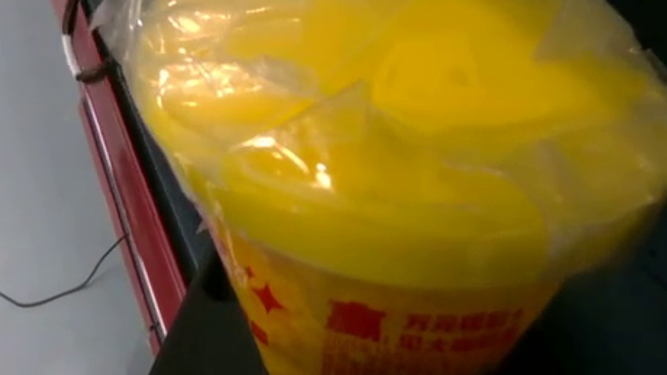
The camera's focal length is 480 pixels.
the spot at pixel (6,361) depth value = 105.7 cm
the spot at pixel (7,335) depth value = 109.1 cm
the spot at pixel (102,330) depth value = 111.8 cm
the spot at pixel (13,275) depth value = 117.2 cm
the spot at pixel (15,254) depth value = 120.5 cm
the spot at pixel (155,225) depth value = 31.5 cm
